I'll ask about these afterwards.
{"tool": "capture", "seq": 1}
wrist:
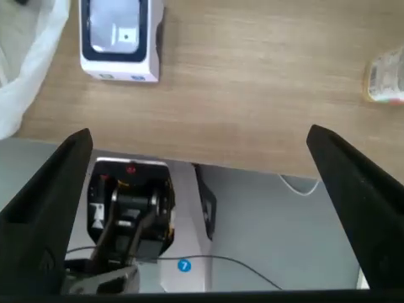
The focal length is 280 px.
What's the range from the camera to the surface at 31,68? approx. 32.9 cm
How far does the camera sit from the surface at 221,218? approx. 118.1 cm
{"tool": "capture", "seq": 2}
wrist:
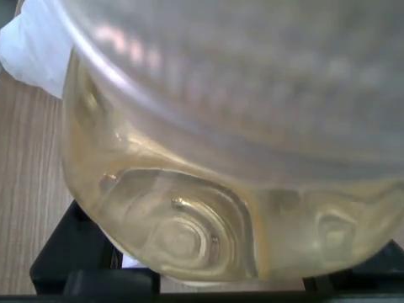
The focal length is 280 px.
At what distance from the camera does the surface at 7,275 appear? approx. 17.5 cm
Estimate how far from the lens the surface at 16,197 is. approx. 20.6 cm
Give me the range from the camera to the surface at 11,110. approx. 24.7 cm
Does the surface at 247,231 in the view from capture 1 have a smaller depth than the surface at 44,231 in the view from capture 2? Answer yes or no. no
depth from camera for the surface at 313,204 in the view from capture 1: approx. 116.0 cm
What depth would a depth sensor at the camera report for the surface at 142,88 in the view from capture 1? approx. 38.3 cm
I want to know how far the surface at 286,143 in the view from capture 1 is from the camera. approx. 37.9 cm
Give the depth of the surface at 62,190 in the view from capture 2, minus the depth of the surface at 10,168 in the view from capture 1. -92.7 cm
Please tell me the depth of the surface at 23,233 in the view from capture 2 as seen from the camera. approx. 19.5 cm
